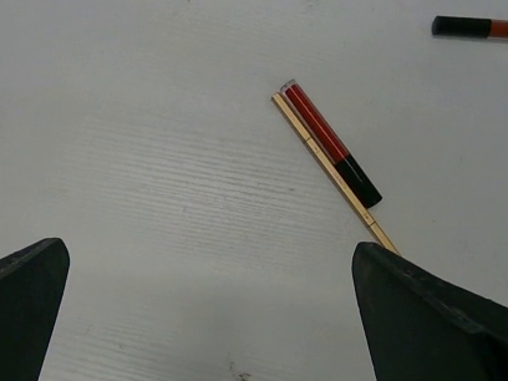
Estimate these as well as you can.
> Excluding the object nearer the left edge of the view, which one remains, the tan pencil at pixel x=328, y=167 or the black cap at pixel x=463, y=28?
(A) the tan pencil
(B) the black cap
B
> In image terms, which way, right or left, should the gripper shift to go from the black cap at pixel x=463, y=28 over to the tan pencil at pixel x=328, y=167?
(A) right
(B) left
B
